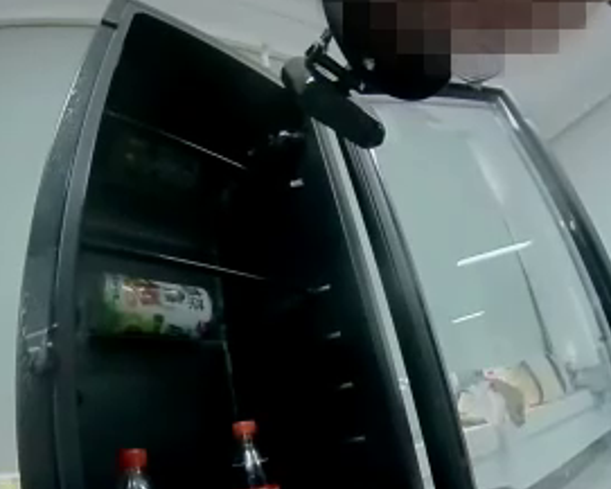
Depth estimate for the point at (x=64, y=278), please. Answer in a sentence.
That's 8.2 inches.
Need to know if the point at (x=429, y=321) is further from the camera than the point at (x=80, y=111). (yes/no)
Yes.
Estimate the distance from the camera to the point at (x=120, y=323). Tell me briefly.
Approximately 18.6 inches.
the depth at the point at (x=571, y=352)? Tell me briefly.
Somewhere near 19.5 inches.
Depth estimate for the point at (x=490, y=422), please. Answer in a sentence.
The point at (x=490, y=422) sits about 16.2 inches away.
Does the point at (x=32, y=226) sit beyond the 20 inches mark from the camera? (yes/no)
No.
